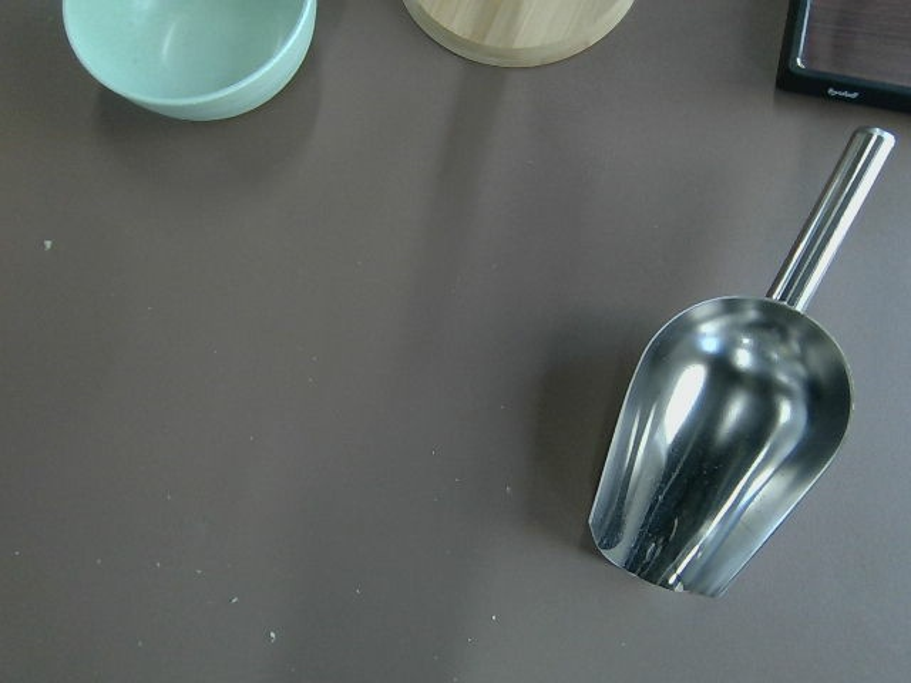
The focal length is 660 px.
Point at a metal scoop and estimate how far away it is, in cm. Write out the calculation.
Position in the image: (735, 413)
Opposite edges: (649, 581), (876, 128)
Size in the image = √((876 − 649)² + (581 − 128)²) = 507 px
True size ≈ 23.8 cm
Distance = focal length × true size / size in the image = 660 × 23.8 / 507 = 31.0 cm
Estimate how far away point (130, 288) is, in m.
0.373
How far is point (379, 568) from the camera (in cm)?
33.9
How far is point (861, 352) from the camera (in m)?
0.344
